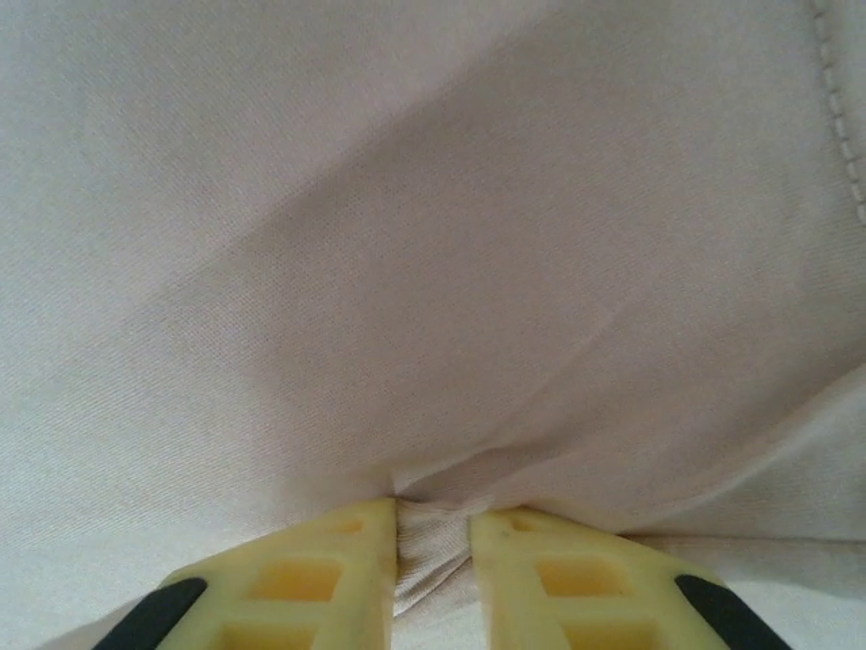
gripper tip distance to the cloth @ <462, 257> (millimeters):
49
